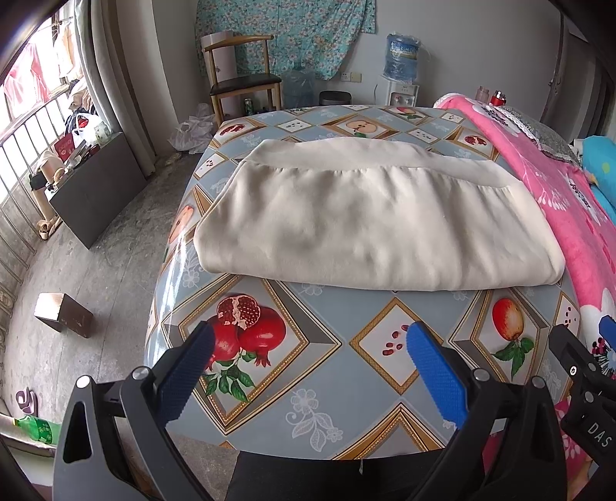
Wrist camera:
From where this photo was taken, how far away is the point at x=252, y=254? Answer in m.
0.228 metres
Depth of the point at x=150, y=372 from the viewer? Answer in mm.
61 millimetres
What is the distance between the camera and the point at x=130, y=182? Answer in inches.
42.4 inches
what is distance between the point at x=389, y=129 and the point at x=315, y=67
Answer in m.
1.553 metres
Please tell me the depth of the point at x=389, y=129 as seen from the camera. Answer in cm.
45.9 centimetres
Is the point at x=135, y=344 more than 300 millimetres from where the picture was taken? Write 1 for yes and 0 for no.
1
